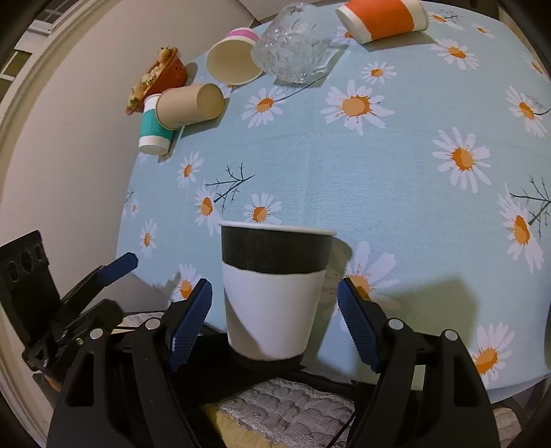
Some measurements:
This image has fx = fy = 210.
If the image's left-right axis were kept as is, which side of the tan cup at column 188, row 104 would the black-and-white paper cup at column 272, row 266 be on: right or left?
Right.
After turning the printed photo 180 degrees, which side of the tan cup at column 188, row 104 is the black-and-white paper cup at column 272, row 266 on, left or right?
Left.
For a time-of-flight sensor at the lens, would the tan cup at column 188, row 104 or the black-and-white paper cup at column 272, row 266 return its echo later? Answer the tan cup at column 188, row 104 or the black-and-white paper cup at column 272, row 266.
The tan cup.
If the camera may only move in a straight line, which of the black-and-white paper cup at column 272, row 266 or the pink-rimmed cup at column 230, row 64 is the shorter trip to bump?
The black-and-white paper cup.
